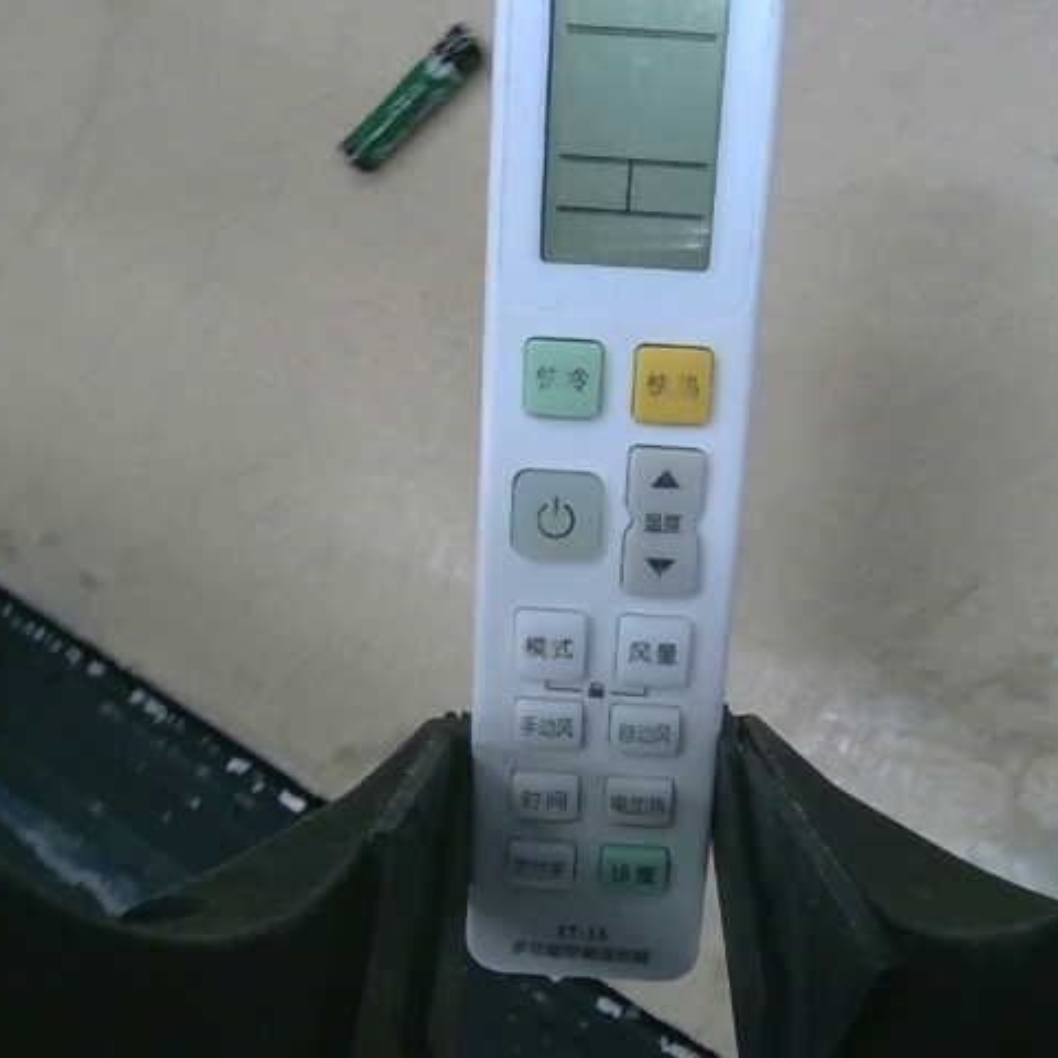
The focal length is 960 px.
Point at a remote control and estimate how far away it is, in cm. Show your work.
Pixel: (633, 78)
Opposite edges: (481, 478), (741, 492)
Span in the image = √((741 - 481)² + (492 - 478)²) = 260 px
True span ≈ 3.4 cm
Depth = focal length · true span / span in the image = 960 · 3.4 / 260 = 12.6 cm
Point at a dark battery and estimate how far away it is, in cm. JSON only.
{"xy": [430, 82], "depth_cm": 23.0}
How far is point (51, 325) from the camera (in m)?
0.286
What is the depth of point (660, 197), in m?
0.117
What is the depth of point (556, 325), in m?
0.121
